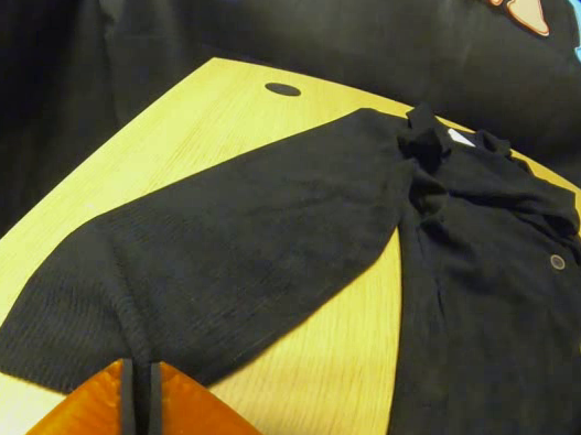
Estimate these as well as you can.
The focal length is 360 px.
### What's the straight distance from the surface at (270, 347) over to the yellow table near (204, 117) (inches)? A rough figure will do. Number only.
10

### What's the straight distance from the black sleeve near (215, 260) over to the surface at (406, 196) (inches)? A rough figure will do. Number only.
7

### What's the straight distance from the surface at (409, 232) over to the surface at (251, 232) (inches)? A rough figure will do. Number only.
5

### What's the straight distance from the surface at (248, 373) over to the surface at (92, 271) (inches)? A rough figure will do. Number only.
3

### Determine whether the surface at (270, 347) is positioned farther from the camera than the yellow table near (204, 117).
no

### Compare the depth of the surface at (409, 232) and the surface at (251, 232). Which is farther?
surface at (409, 232)

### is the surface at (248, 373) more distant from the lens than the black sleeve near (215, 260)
no

